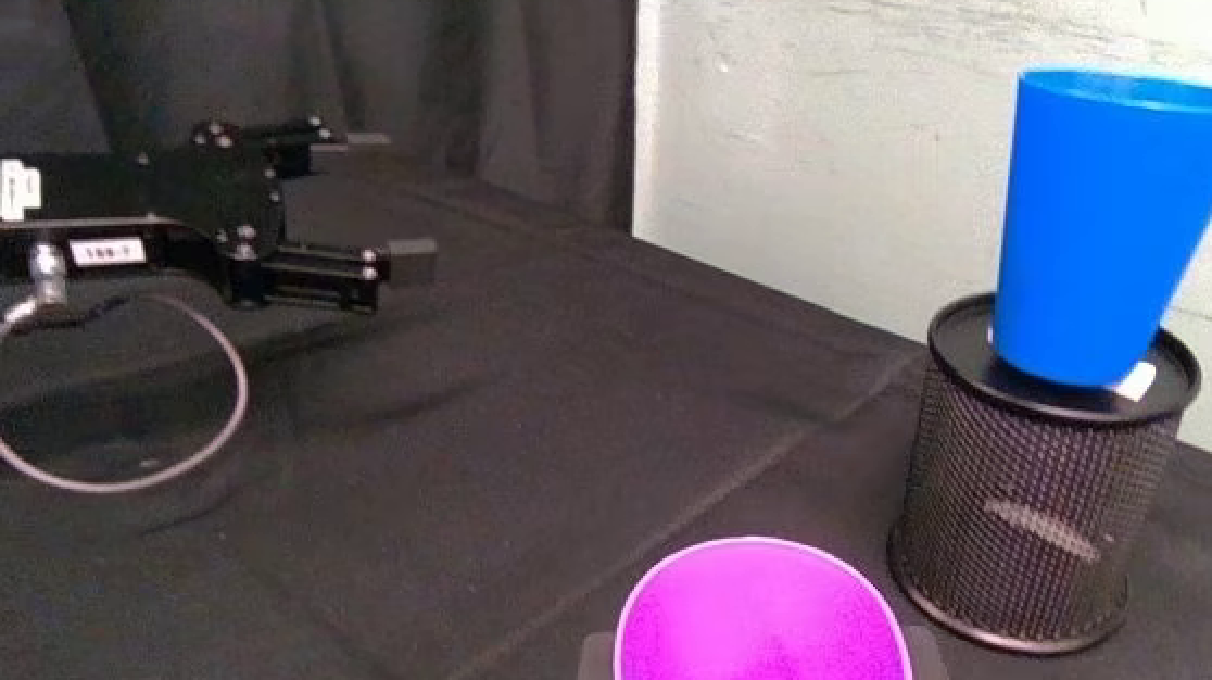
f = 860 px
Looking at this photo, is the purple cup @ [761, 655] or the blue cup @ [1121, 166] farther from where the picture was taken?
The more distant is the blue cup.
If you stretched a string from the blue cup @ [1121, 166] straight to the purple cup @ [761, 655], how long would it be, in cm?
Close to 14.8 centimetres.
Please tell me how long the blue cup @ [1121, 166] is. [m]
Probably 0.090 metres.
